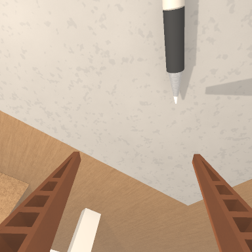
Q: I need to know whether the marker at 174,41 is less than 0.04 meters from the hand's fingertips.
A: no
